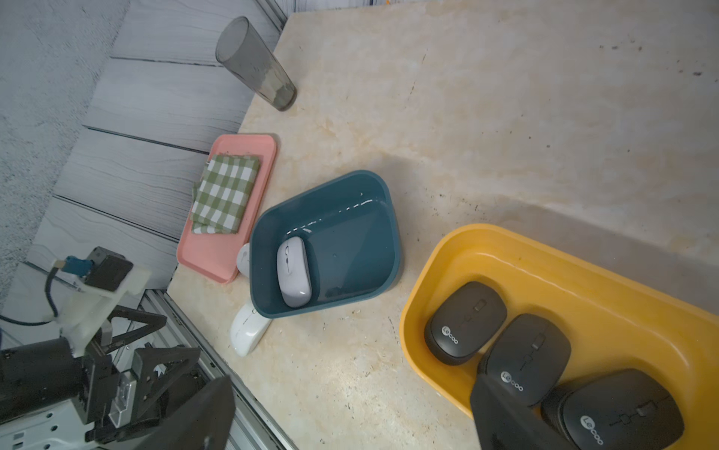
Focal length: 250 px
left/right shift for the blue bin at (340, 216): 2.6 centimeters to the left.
required lateral move for the yellow bin at (625, 325): Right.
the blue bin at (340, 216) depth value: 41.4 centimeters.
